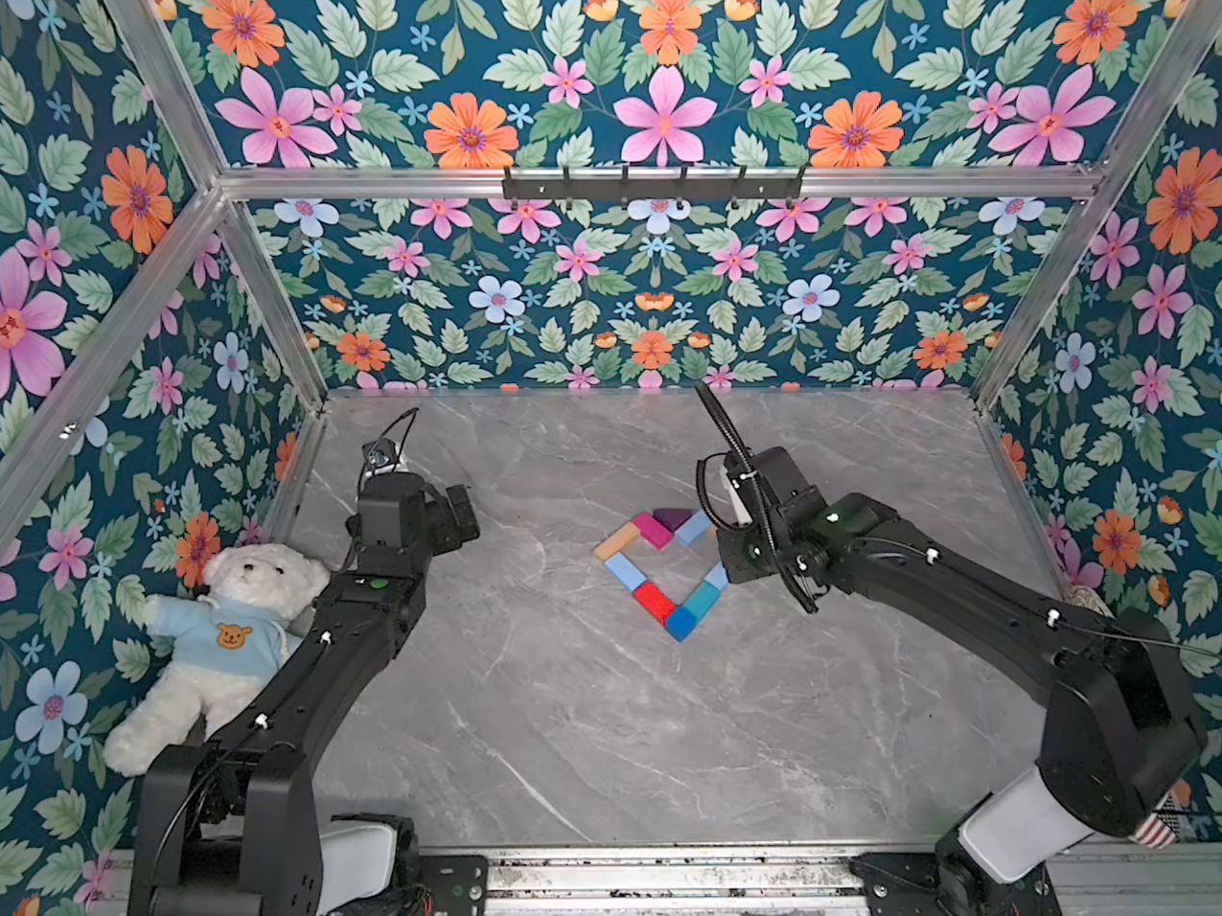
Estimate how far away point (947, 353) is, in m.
1.210
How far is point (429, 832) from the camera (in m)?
0.801
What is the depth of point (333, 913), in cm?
74.0
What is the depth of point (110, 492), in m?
0.795
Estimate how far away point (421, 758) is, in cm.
85.1
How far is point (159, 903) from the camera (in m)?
0.415
